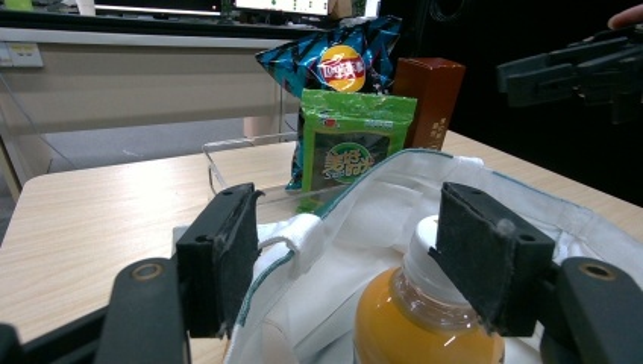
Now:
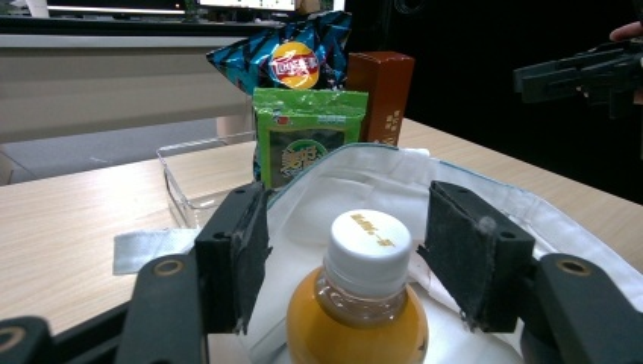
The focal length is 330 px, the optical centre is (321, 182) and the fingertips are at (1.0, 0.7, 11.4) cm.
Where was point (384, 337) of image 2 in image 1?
[460, 345]
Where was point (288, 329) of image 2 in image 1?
[357, 330]
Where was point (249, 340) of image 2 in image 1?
[292, 339]
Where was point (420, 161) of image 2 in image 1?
[474, 170]
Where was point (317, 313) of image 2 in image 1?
[391, 314]
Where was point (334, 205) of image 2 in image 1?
[380, 210]
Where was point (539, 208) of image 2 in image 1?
[596, 226]
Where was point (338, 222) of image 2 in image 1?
[420, 226]
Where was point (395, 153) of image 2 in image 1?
[449, 161]
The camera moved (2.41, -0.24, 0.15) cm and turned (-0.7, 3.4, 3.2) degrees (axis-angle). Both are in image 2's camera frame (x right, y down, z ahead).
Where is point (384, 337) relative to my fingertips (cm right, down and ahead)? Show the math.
Match in image 1: (460, 345)
Lens distortion: small
Without the rotation = (460, 345) rotated by (0.7, -3.4, -3.2) degrees = (445, 329)
Shift in x = 445 - 384 = 61 px
Pixels from centre = 445 - 321 = 124 px
Depth = (focal length * move right - pixels from centre * move ahead) / shift = (330 * 2.41 - 124 * 0.15) / 61 = (795.3 - 18.6) / 61 = 776.7 / 61 = 12.7 cm
Right of the camera = (x - centre x) * depth / focal length = (384 - 321) * 12.7 / 330 = 2.4 cm
Down from the camera = (y - centre y) * depth / focal length = (337 - 182) * 12.7 / 330 = 6.0 cm
From the fingertips = (right, down, depth) - fingertips = (2.4, 6.0, 12.7) - (1.0, 0.7, 11.4) = (1.4, 5.3, 1.3) cm
Between the fingers? no
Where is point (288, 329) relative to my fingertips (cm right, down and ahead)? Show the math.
Match in image 1: (357, 330)
Lens distortion: small
Without the rotation = (357, 330) rotated by (0.7, -3.4, -3.2) degrees = (345, 323)
Shift in x = 345 - 288 = 57 px
Pixels from centre = 345 - 321 = 24 px
Depth = (focal length * move right - pixels from centre * move ahead) / shift = (330 * 2.41 - 24 * 0.15) / 57 = (795.3 - 3.6) / 57 = 791.7 / 57 = 13.9 cm
Right of the camera = (x - centre x) * depth / focal length = (288 - 321) * 13.9 / 330 = -1.4 cm
Down from the camera = (y - centre y) * depth / focal length = (329 - 182) * 13.9 / 330 = 6.2 cm
From the fingertips = (right, down, depth) - fingertips = (-1.4, 6.2, 13.9) - (1.0, 0.7, 11.4) = (-2.4, 5.5, 2.5) cm
Between the fingers? no
